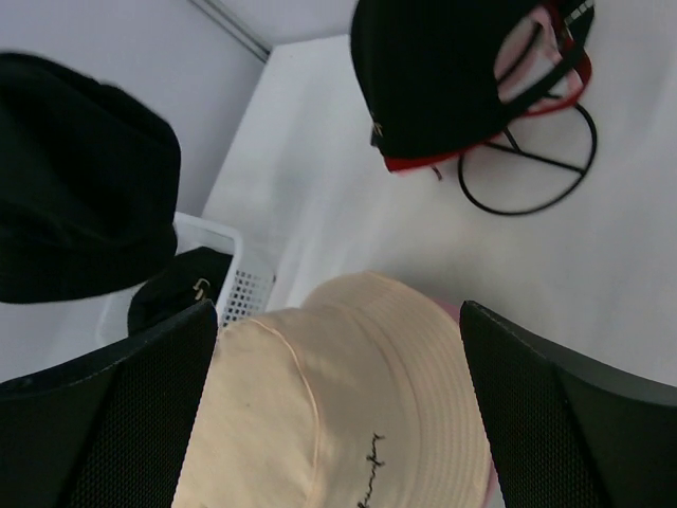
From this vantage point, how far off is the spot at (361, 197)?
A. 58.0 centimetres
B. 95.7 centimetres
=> A
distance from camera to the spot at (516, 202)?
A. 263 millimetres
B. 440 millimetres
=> B
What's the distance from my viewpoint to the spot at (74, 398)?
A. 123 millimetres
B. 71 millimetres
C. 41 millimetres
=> B
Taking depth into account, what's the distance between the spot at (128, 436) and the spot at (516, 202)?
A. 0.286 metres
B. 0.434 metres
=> B
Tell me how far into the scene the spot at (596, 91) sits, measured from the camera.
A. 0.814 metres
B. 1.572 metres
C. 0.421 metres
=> C
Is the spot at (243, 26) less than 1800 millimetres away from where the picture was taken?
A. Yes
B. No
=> A
